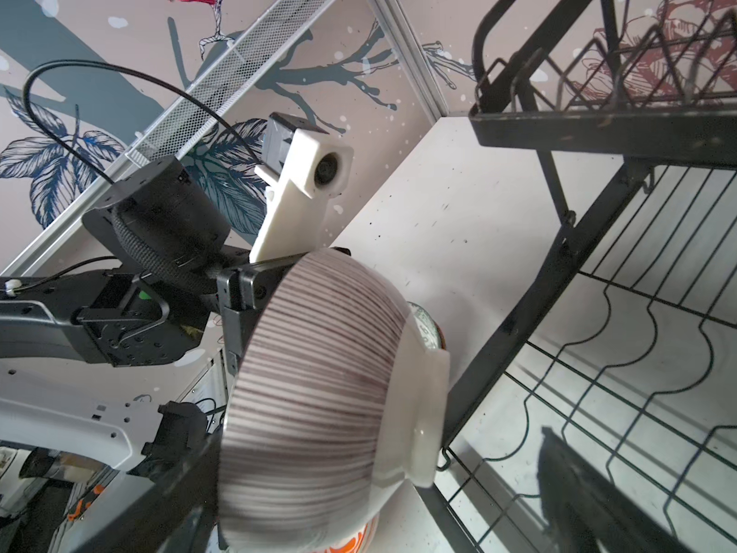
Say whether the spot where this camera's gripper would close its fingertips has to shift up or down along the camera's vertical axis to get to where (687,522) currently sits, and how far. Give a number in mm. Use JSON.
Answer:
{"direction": "down", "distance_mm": 101}

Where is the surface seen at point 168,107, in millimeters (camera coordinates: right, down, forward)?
(-332, -264, 531)

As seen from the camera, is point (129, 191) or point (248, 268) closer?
point (248, 268)

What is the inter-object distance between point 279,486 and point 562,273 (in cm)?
30.2

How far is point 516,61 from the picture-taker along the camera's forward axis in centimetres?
17.9

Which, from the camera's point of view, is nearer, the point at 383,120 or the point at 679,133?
the point at 679,133

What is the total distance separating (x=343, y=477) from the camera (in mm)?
86

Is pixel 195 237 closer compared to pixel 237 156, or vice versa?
pixel 195 237

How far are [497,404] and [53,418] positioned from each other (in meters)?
0.462

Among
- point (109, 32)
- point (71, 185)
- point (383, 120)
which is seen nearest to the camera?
point (109, 32)

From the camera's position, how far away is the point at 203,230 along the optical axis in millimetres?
225

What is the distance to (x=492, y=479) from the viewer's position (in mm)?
282

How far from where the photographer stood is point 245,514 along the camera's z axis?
0.268 ft

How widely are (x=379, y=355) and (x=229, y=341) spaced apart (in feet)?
0.430

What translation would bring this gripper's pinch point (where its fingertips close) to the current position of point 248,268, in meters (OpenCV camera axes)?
(-0.072, -0.054, 0.085)

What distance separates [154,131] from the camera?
21.10 inches

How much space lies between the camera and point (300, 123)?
0.172m

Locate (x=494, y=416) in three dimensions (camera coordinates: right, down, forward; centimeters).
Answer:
(12.8, 13.2, 30.9)

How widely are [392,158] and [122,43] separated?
54.0 cm

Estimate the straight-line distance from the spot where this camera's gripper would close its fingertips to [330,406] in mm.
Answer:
24

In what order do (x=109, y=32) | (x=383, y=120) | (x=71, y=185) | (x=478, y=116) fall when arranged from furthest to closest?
(x=383, y=120) → (x=71, y=185) → (x=109, y=32) → (x=478, y=116)

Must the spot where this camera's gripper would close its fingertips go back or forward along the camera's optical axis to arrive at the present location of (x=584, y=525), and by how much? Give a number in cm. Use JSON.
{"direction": "back", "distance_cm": 2.2}

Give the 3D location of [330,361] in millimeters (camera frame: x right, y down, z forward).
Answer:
(-10, 22, 87)

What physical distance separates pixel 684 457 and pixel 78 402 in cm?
56.8

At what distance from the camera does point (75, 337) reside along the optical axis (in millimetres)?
246

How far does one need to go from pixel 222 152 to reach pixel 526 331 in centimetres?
61.3

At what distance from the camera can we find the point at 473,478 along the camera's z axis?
283 mm
